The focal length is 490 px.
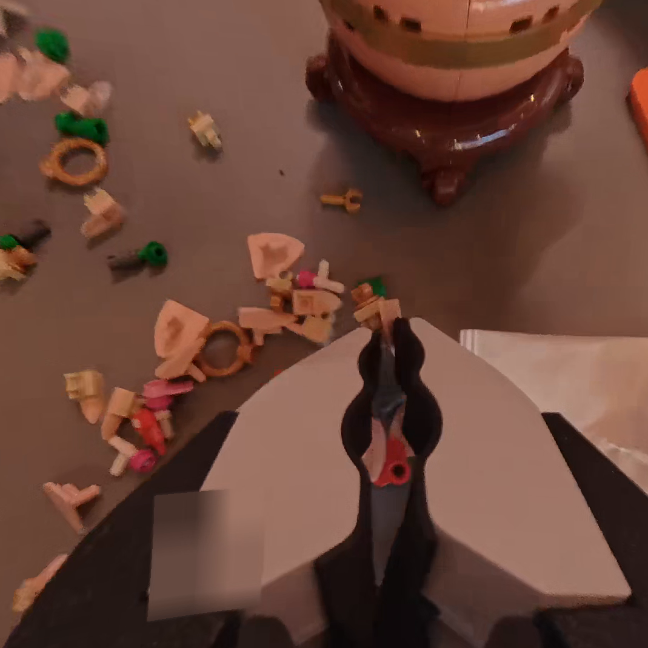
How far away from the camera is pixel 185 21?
212mm

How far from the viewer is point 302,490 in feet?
0.252

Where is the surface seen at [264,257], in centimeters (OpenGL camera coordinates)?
(-1.8, 2.1, -17.5)

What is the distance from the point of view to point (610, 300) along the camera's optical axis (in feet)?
0.498

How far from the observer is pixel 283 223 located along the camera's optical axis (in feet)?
0.589

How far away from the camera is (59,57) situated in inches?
8.32

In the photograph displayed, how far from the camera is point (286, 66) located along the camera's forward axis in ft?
0.653

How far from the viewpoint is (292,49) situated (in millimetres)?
201

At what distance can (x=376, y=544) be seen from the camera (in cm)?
14.0

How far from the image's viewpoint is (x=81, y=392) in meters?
0.164
